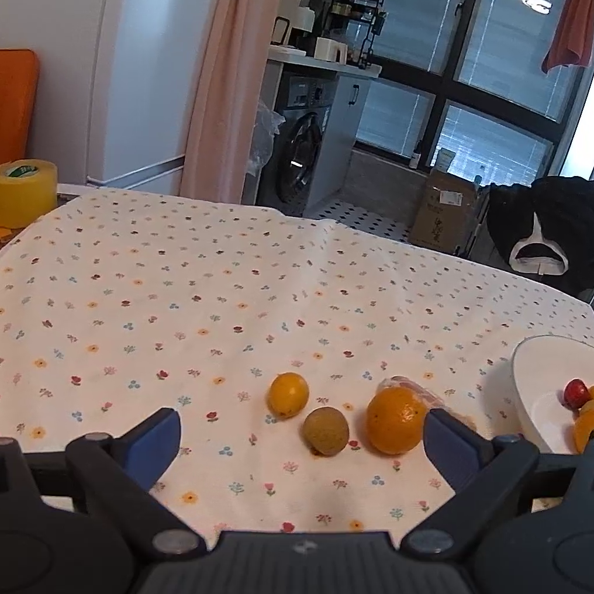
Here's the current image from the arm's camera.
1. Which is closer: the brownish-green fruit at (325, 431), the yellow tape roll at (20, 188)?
the brownish-green fruit
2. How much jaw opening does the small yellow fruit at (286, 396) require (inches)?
approx. 1.1 in
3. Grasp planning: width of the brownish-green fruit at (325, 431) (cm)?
approx. 2.7 cm
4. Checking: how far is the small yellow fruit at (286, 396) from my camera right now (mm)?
approx. 252 mm
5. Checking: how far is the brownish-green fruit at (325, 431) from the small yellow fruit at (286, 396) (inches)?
approx. 1.3 in
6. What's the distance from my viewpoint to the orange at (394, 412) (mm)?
approx. 241 mm
